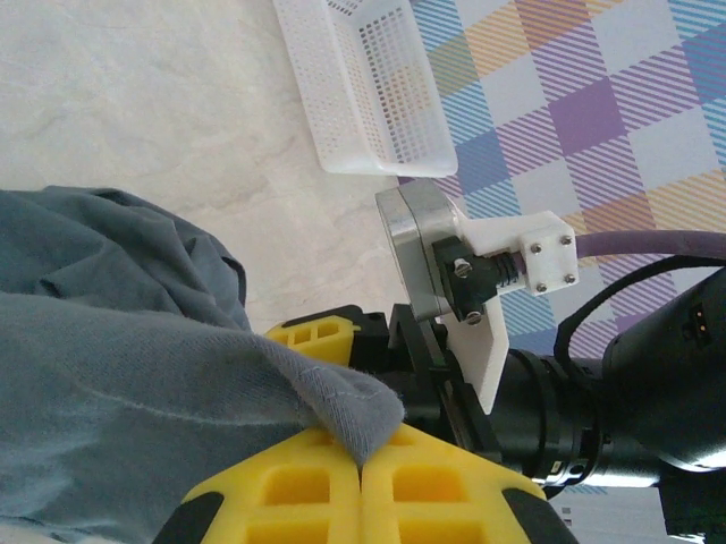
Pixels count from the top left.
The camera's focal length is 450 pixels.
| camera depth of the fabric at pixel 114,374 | 102 mm. |
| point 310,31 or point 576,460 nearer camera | Point 576,460. |
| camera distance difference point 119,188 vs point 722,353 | 255 mm. |
